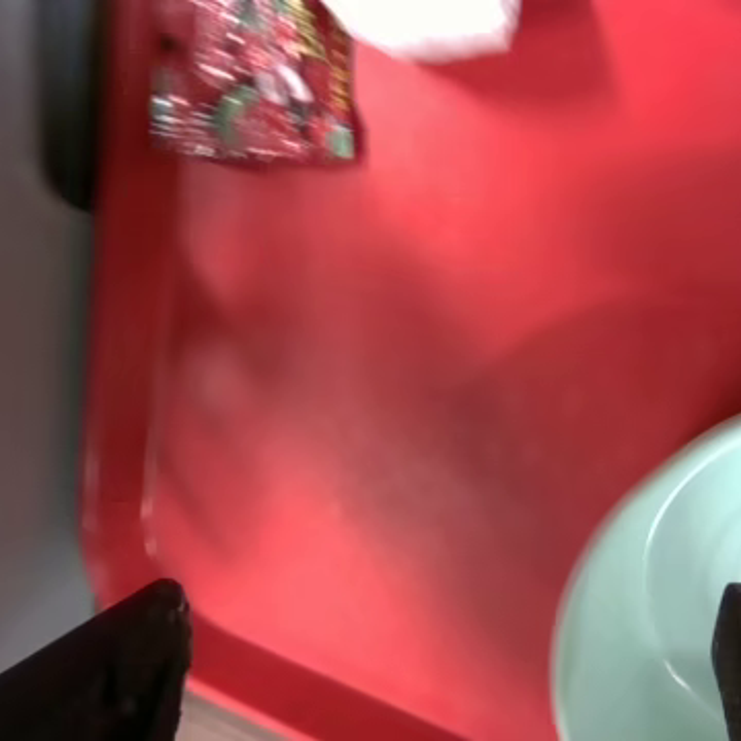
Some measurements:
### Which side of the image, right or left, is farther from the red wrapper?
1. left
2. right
2. right

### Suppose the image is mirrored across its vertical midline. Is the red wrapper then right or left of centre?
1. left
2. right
2. right

